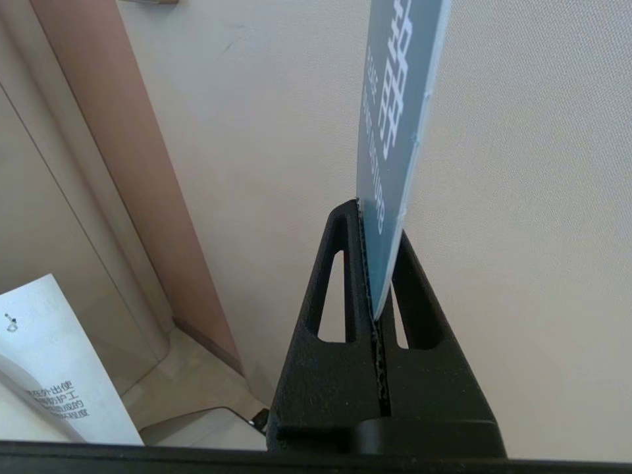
<question>distance from the point at column 170, row 326 to the point at column 74, row 101?
(1) 144 mm
(2) 610 mm
(3) 296 mm</question>
<answer>(2) 610 mm</answer>
<question>How far away does the point at column 26, row 220 sit from the point where this was shot?
(1) 724 mm
(2) 1435 mm</question>
<answer>(1) 724 mm</answer>
<question>The point at column 338, row 166 and the point at column 497, row 245: which of them is farther from the lens?
(1) the point at column 497, row 245
(2) the point at column 338, row 166</question>
<answer>(2) the point at column 338, row 166</answer>
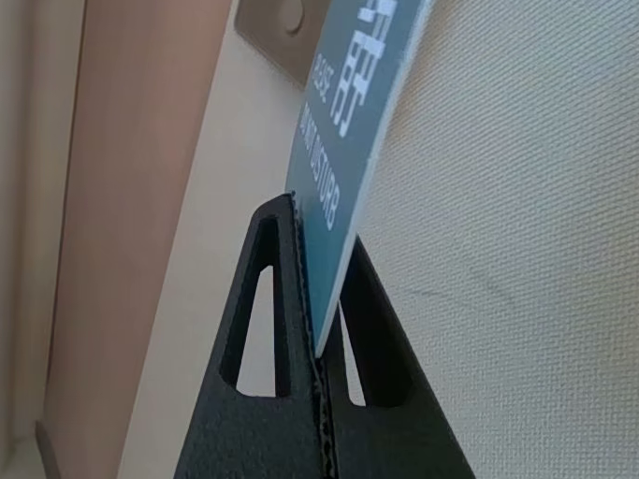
<question>distance from the point at column 196, row 43 to the point at column 579, row 477?
(1) 326 mm
(2) 1316 mm
(3) 655 mm
(4) 162 mm</question>
<answer>(1) 326 mm</answer>
<question>How far away does the point at column 611, row 233 sit from the point where this was shot?
(1) 147 mm
(2) 67 mm</question>
<answer>(1) 147 mm</answer>
<question>The point at column 104, row 273 and the point at column 481, row 72: which of them is farther from the lens?
(1) the point at column 481, row 72
(2) the point at column 104, row 273</question>
<answer>(2) the point at column 104, row 273</answer>
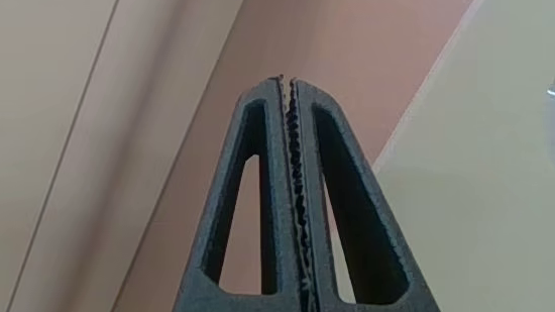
<question>distance from the point at column 190, row 178 to the point at column 181, row 64?
(1) 35 mm
(2) 98 mm
(3) 58 mm</question>
<answer>(2) 98 mm</answer>
<question>How far away does the point at column 181, row 64 sit from the point where this was shot?
(1) 287 mm
(2) 533 mm</question>
<answer>(2) 533 mm</answer>
<question>The point at column 9, row 137 and the point at column 413, row 16: which of them is farther from the lens?
(1) the point at column 9, row 137
(2) the point at column 413, row 16</question>
<answer>(1) the point at column 9, row 137</answer>
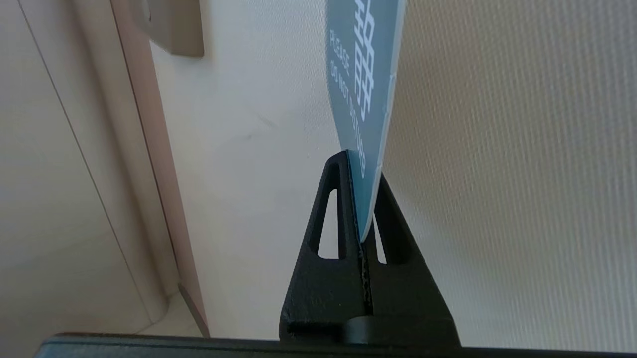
<question>distance from the point at column 568, row 256 to the point at column 86, row 256?
(1) 796 mm
(2) 1784 mm
(3) 1192 mm</question>
<answer>(1) 796 mm</answer>
<question>How far away does the point at column 86, row 256 sit from the point where this was shot?
(1) 424 mm
(2) 277 mm
(3) 181 mm
(4) 649 mm</question>
<answer>(4) 649 mm</answer>
<question>The point at column 600, row 176 and the point at column 59, row 202: which of them is farther from the lens?
(1) the point at column 600, row 176
(2) the point at column 59, row 202</question>
<answer>(2) the point at column 59, row 202</answer>
